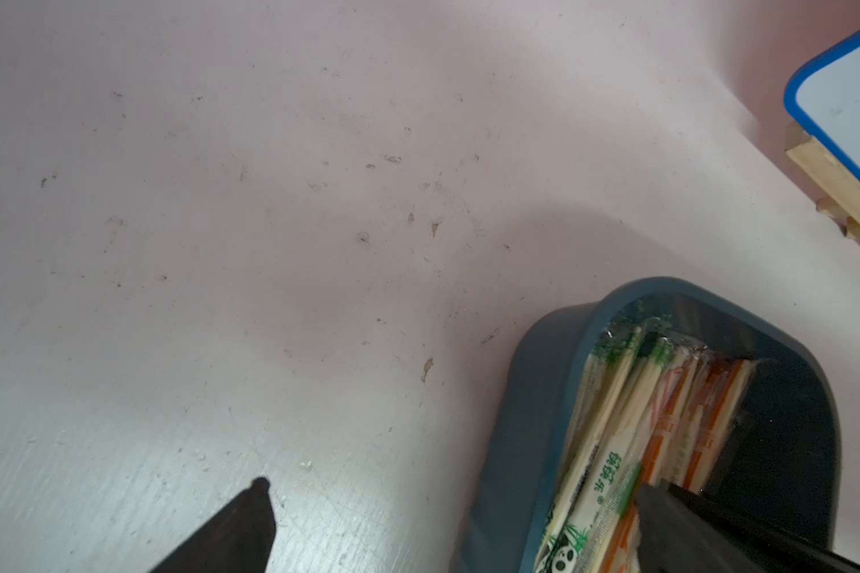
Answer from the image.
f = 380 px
Q: What is the depth gap between the gripper fingertips and the chopsticks at pixel <612, 432>, along the approach direction only (inches)? No need to be exact.
A: 3 in
Q: How far is the chopsticks at pixel <612, 432> displaced sideways from the gripper fingers (inches)? No need to be exact.
A: right by 3 in
